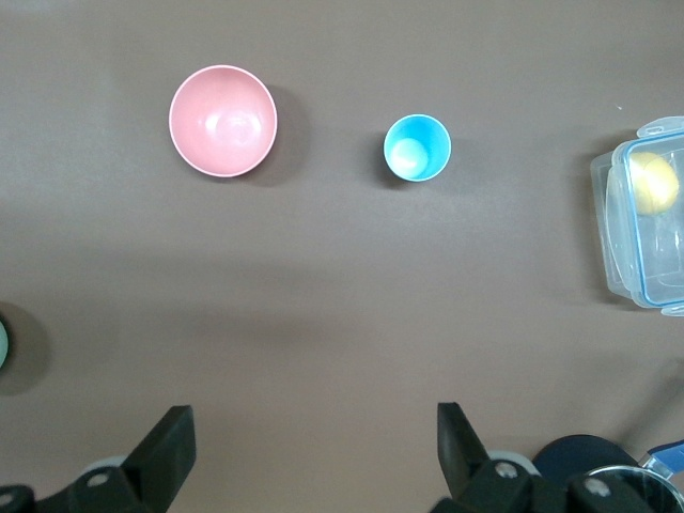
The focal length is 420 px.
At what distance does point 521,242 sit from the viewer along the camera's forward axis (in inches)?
22.03

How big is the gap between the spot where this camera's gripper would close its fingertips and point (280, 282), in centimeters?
42.0

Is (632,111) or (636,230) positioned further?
(632,111)

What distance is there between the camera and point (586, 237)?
21.90 inches

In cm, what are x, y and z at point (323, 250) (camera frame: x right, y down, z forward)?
(-2.9, -1.0, 56.9)

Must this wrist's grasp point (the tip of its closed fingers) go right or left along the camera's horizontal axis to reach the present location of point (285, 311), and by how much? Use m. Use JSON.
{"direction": "left", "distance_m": 0.071}

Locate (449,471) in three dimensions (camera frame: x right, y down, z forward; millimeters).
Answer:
(34, 69, 132)

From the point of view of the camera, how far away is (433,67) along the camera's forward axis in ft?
1.77

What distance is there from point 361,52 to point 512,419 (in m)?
0.55

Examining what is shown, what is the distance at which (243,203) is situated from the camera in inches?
22.33

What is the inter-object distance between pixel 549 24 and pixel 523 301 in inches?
14.42

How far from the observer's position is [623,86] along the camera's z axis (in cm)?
53.5

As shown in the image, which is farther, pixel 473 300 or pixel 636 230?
pixel 473 300

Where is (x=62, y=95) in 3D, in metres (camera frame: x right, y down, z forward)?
(-0.387, -0.223, 0.562)

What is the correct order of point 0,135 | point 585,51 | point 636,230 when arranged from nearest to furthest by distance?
1. point 636,230
2. point 585,51
3. point 0,135

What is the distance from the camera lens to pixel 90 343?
0.59 m

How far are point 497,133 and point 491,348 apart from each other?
29.4 cm

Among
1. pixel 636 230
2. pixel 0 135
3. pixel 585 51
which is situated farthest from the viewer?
pixel 0 135

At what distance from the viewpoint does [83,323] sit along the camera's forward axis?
0.59m

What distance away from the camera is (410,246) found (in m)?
0.56

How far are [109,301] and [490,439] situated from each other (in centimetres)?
57.9

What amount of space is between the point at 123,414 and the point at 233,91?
486 millimetres

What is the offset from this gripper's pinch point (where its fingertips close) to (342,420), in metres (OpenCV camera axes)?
(0.008, 0.173, 0.428)

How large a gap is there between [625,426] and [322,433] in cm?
43.1

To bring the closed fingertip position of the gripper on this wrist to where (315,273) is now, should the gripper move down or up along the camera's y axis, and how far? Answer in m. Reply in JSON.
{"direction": "up", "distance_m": 0.039}

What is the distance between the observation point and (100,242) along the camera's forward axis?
1.898 ft

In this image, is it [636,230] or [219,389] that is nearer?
[636,230]
